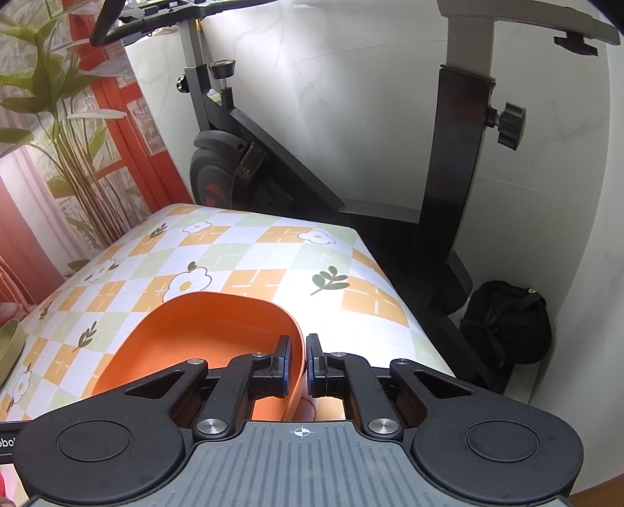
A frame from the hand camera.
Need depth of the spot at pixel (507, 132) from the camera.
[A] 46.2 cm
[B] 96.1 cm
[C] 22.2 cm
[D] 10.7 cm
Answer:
C
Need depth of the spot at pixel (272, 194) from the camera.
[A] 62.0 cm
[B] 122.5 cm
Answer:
A
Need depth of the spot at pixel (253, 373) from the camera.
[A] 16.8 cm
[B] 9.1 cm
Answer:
B
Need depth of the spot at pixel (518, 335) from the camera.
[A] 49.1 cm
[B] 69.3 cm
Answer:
A
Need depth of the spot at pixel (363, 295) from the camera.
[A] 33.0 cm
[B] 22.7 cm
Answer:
B
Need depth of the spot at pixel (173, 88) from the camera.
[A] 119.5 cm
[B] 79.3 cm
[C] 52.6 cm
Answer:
B
